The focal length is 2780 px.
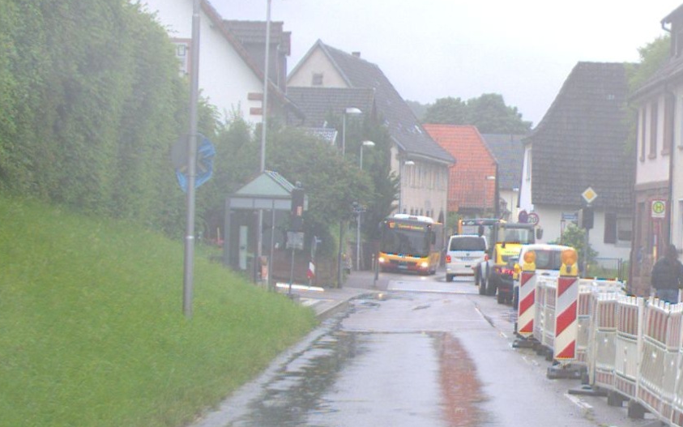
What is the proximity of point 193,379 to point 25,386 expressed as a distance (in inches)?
252

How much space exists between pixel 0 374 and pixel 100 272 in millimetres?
14343

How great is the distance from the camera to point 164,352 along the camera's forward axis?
86.7 ft

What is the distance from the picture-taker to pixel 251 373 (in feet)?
104

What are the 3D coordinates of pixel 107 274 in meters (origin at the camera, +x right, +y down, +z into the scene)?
(-2.83, 0.74, 33.81)

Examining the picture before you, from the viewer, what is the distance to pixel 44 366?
67.1 ft

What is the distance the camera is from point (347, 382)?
16938 millimetres

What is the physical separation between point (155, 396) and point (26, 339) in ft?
5.57

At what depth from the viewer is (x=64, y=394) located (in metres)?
19.1

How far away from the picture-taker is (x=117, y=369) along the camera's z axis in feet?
74.9

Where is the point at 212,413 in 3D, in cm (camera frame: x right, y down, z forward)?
(-113, 175, 2450)

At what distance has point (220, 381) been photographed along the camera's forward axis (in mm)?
27741

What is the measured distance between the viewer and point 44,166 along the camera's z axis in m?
40.0

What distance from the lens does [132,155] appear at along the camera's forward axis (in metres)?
52.6

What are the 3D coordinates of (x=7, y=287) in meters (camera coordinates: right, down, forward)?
(-2.89, 0.63, 24.24)
